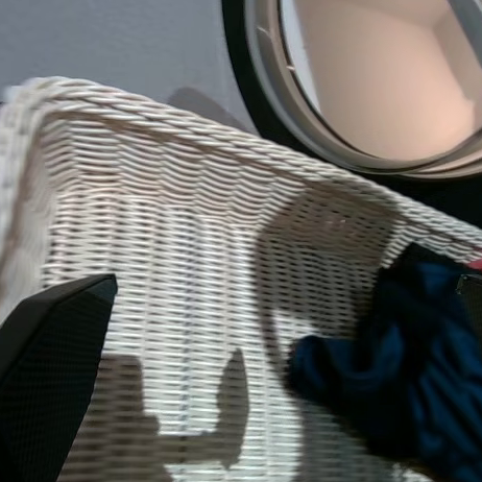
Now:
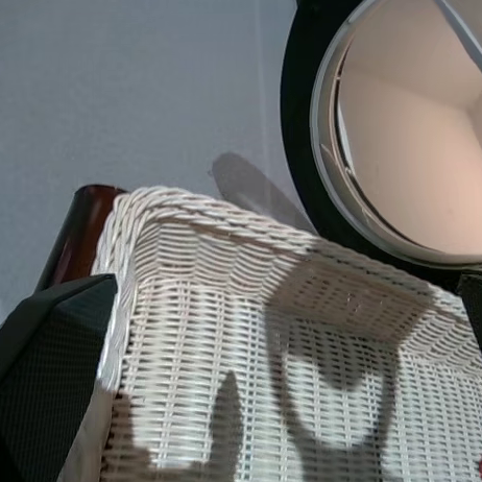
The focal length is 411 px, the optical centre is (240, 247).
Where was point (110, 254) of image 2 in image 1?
[1, 145]
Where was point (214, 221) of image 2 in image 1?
[127, 115]
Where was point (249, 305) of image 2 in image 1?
[185, 214]
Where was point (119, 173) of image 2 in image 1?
hidden
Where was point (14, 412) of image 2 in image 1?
on the gripper
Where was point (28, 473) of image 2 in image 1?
on the gripper
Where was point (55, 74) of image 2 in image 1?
out of view
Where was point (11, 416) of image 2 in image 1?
on the gripper
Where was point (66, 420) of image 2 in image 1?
on the gripper
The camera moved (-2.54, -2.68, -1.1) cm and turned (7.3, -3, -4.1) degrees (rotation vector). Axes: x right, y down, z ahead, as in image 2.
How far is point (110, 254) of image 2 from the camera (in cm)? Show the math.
Match in image 1: (1, 145)
Lens distortion: small
Without the rotation = (1, 145) rotated by (-7.3, 3, 4.1) degrees = (40, 186)
Disparity in x = 40 − 110 = -70 px
Pixels from centre = 40 − 240 = -200 px
Depth = (focal length × move right − pixels from centre × move ahead) / disparity = (411 × (-2.54) − (-200) × (-1.1)) / (-70) = (-1043.94 − 220) / (-70) = -1263.94 / (-70) = 18.1 cm
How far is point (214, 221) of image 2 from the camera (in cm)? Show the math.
Match in image 1: (127, 115)
Lens distortion: small
Without the rotation = (127, 115) rotated by (-7.3, 3, 4.1) degrees = (161, 165)
Disparity in y = 165 − 221 = -56 px
Pixels from centre = 165 − 247 = -82 px
Depth = (focal length × move down − pixels from centre × move ahead) / disparity = (411 × (-2.68) − (-82) × (-1.1)) / (-56) = (-1101.48 − 90.2) / (-56) = -1191.68 / (-56) = 21.3 cm
